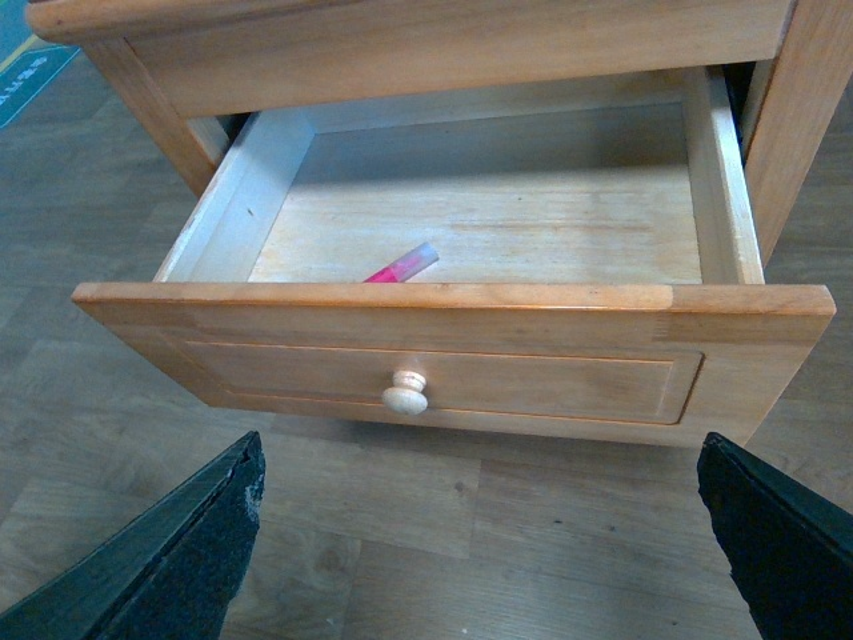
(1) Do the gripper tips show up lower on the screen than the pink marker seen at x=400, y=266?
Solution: Yes.
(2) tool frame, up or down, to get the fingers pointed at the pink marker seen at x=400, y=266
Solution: down
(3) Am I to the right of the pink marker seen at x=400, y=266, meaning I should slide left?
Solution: Yes.
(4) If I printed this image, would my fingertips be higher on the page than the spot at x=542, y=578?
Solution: Yes.
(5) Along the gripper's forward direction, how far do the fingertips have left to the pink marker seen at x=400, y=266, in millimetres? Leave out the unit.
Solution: 280
